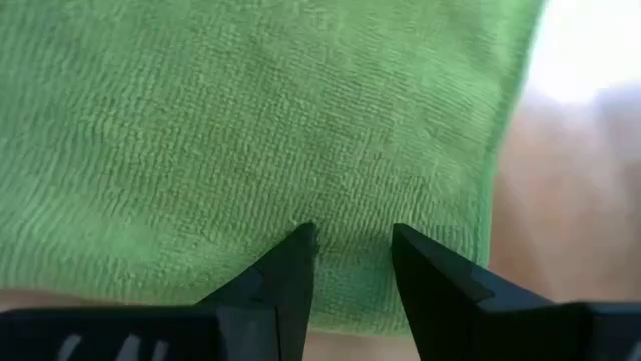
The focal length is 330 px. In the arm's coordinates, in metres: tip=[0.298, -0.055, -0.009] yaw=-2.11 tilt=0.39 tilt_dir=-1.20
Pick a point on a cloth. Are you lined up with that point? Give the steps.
Cloth: pixel (214, 121)
Where the gripper would land: (352, 236)
Error right in the picture ≈ -0.045 m
Error up in the picture ≈ 0.037 m
Picture right, in the arm's axes = (cos(yaw), sin(yaw)) = (cos(-2.11), sin(-2.11)) = (-0.513, -0.858)
Picture up, in the arm's axes = (-sin(yaw), cos(yaw)) = (0.858, -0.513)
Move = error right * picture right + error up * picture up = -0.045 * (-0.513, -0.858) + 0.037 * (0.858, -0.513) = (0.055, 0.020) m
New position = tip + move = (0.298, -0.055) + (0.055, 0.020) = (0.353, -0.035) m
Distance to move = sqrt(0.055^2 + 0.020^2) = 0.059 m
Lined up (within 0.02 m)? 0.059 >= 0.02, so no
